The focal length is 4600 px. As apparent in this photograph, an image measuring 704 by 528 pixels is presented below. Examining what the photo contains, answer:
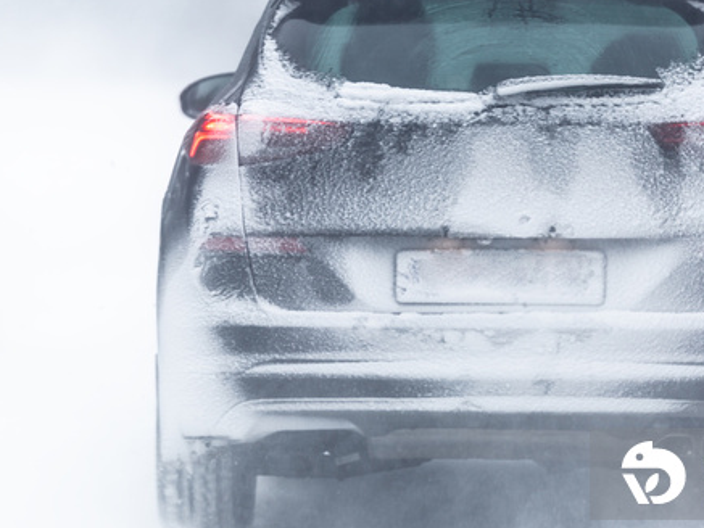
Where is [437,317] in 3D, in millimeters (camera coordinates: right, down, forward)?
(203, 128, 10916)

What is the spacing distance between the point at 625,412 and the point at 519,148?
2.24 feet

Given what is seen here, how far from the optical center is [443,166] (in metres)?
11.0

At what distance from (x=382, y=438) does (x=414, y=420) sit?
6.1 inches

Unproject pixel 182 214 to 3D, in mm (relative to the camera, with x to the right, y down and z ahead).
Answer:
(-420, -122, 11412)

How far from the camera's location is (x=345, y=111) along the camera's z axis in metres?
11.2

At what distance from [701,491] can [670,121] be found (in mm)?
1354

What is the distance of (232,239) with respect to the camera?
11.2m

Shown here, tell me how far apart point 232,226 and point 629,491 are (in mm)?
1666

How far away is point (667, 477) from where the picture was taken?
12.0 m

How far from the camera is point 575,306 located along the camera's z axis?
10870 mm

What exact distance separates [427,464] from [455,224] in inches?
166

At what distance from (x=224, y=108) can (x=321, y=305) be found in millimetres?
728

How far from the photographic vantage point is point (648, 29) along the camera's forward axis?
11.7 m

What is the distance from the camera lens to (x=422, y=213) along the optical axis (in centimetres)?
1098

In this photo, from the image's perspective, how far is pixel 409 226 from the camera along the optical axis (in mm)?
10977

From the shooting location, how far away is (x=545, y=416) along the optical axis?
1096 centimetres

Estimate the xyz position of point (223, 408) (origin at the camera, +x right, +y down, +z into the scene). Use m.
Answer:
(-0.32, 0.35, 11.25)
